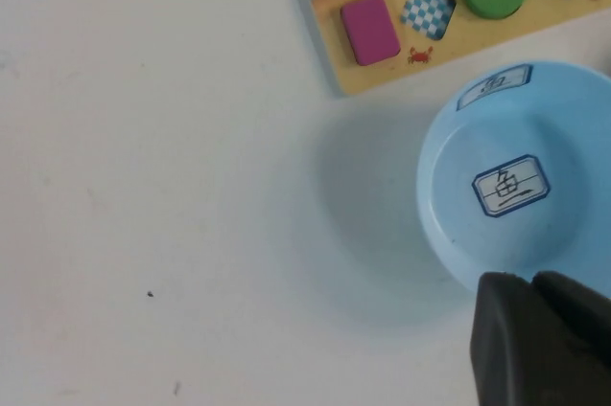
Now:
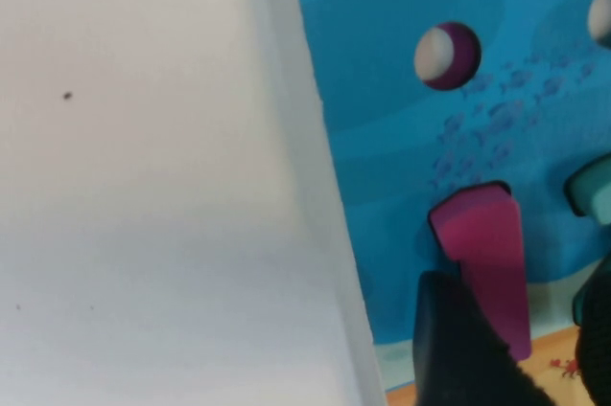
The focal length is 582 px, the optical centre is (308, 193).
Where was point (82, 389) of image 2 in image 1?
[193, 14]
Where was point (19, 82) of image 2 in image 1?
out of view
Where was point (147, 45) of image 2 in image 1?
out of view
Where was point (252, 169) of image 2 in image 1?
out of view
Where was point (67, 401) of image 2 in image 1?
[187, 21]
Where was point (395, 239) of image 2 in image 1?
out of view
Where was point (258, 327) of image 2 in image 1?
out of view
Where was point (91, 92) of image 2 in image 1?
out of view
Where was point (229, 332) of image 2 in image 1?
out of view
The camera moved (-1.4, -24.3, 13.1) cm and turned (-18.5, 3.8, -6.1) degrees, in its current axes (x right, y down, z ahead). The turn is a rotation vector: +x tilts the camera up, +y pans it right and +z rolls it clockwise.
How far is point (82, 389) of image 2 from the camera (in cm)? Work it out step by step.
Same point in image 1: (193, 14)
Lens distortion: small
Corrected for the turn = (193, 14) rotated by (18.5, -3.8, 6.1) degrees = (162, -246)
Shift in y = -246 - 389 = -635 px
Pixels from centre = -246 - 193 = -439 px
Depth = (focal length × move down - pixels from centre × move ahead) / shift = (582 × (-24.3) - (-439) × 13.1) / (-635) = (-14142.6 - (-5750.9)) / (-635) = -8391.7 / (-635) = 13.2 cm
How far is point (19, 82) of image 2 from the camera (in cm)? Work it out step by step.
Same point in image 1: out of view, so can't triangulate
Estimated depth ≈ 11.5 cm
